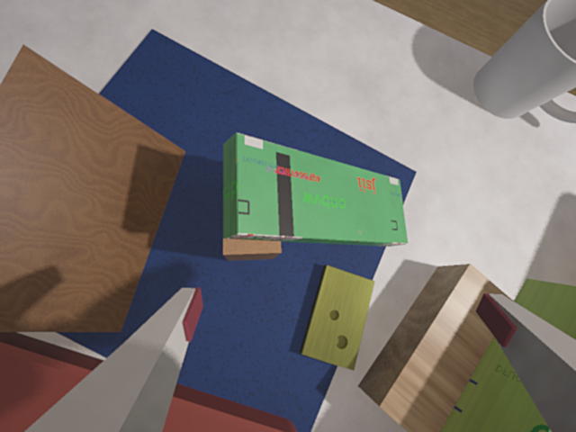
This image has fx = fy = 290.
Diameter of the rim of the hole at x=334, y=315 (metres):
0.007m
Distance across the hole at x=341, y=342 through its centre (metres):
0.009m
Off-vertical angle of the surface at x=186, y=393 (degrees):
0°
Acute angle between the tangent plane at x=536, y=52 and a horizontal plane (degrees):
87°
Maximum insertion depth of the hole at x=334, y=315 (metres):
0.006m
